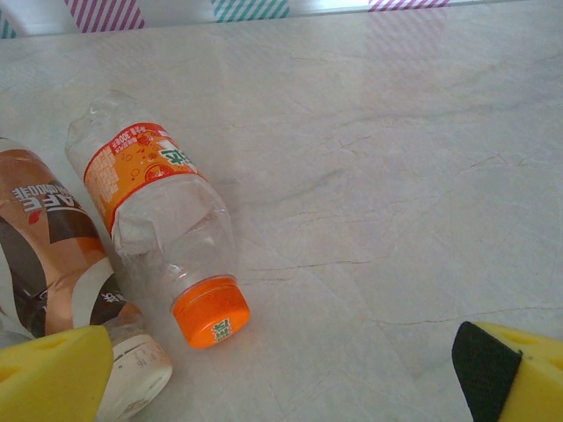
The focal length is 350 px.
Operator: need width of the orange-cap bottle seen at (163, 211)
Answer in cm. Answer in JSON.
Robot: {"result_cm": 5.5}
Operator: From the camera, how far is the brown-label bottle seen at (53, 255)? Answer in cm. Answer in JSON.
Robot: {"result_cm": 14.5}
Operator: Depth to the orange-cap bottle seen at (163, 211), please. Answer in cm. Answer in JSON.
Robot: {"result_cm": 16.2}
